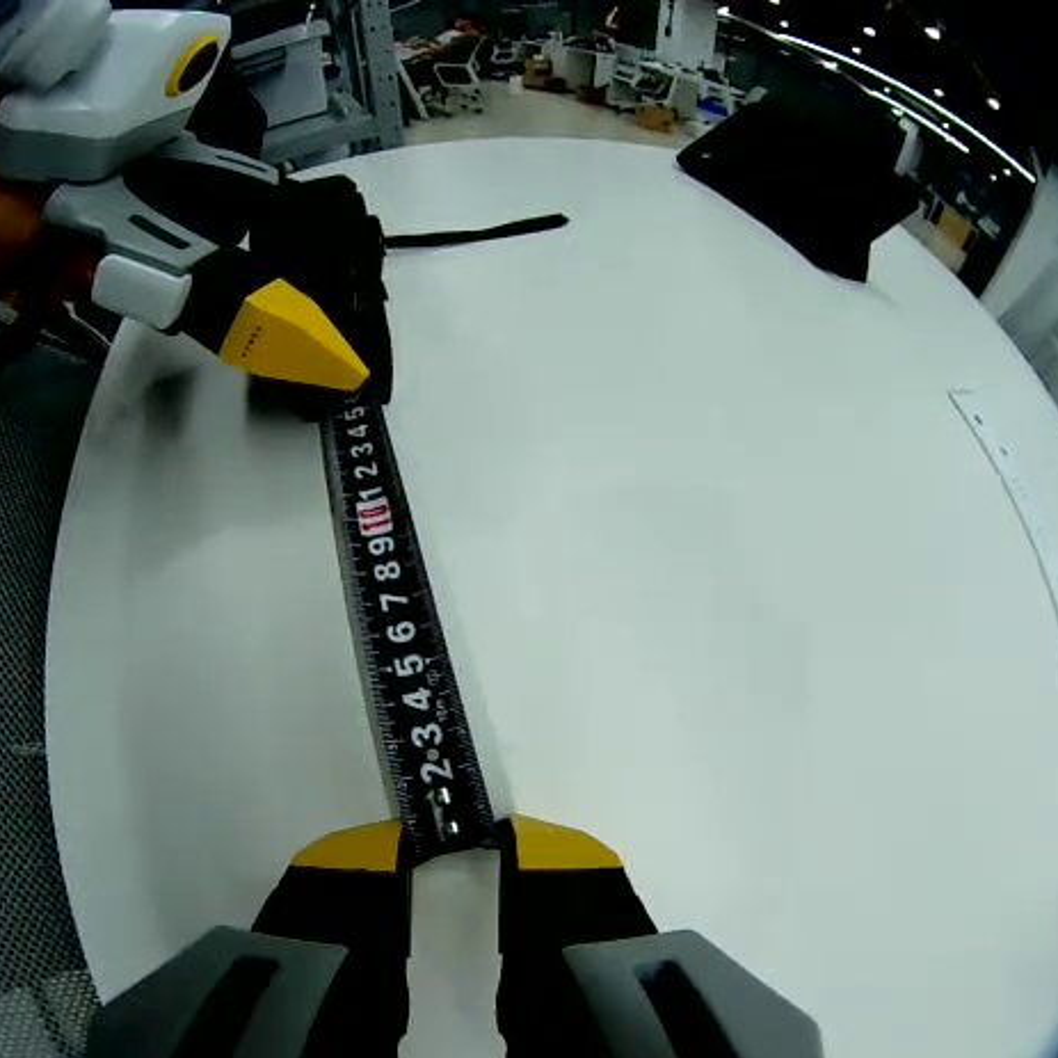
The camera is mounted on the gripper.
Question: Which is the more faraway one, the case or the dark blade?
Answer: The case, by depth.

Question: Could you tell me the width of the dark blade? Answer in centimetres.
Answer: Somewhere near 2.2 centimetres.

